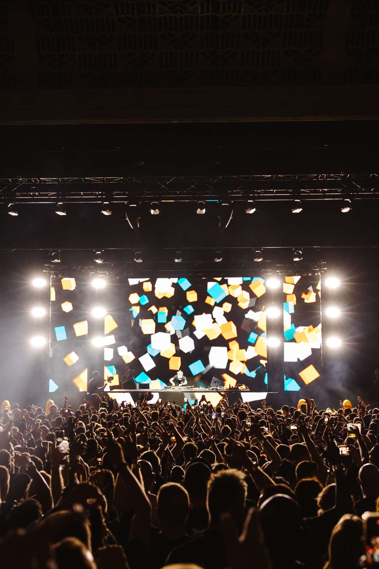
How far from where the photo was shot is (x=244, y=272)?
15453mm

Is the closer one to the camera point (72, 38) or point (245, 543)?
point (245, 543)

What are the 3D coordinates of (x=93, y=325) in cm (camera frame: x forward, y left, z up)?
(1691, 354, -150)

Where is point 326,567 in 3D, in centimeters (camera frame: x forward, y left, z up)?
(162, -48, -100)

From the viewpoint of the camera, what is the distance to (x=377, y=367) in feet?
47.3

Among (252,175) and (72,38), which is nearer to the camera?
(72,38)

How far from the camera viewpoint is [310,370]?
16.3 m

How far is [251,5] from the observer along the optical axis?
520 cm

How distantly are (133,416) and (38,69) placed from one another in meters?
5.26

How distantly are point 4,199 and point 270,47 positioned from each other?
21.3 feet

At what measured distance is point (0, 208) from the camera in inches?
432

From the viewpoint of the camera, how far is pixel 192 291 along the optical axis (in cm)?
1725

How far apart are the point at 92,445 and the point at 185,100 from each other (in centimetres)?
460

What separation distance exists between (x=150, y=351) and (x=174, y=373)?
3.86 feet

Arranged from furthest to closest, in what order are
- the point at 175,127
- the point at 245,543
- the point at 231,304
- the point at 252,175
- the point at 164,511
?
the point at 231,304 > the point at 252,175 > the point at 175,127 > the point at 164,511 > the point at 245,543

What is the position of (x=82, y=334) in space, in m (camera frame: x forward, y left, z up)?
(17.03, 3.96, -1.85)

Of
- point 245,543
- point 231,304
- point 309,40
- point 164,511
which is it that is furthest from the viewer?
point 231,304

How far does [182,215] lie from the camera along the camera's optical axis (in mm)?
11016

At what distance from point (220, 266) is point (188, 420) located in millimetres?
7574

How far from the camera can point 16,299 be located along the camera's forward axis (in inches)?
592

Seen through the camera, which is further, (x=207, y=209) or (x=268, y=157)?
(x=207, y=209)

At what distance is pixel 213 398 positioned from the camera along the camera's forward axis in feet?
51.5

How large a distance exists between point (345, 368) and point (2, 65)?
1329 centimetres
